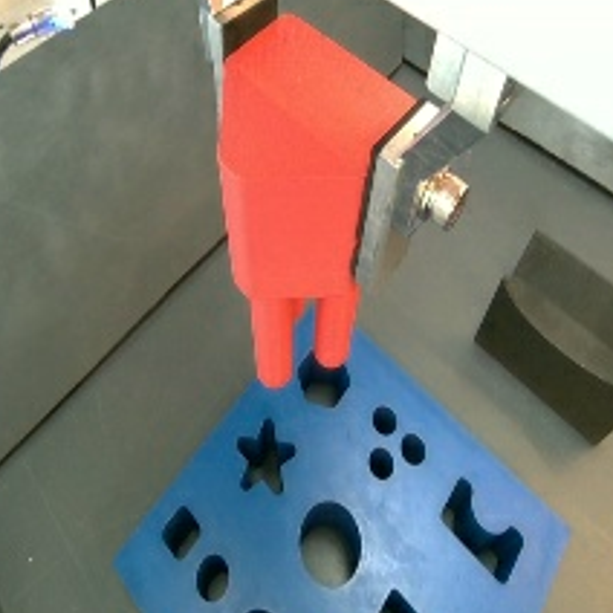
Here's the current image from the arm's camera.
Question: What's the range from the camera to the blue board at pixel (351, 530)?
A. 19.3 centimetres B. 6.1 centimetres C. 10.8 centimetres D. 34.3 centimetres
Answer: D

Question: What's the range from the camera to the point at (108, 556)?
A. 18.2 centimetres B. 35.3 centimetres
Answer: B

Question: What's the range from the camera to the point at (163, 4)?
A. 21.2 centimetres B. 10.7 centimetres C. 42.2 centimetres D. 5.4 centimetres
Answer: C

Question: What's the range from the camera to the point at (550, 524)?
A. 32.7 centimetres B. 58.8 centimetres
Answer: A

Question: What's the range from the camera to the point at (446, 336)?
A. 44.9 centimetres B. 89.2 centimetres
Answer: A

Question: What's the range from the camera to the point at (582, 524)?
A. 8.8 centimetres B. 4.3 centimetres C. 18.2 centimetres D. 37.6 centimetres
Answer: D

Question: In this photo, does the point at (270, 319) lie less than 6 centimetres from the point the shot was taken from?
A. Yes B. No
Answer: B

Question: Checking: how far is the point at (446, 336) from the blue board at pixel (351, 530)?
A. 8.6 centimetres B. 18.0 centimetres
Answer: B

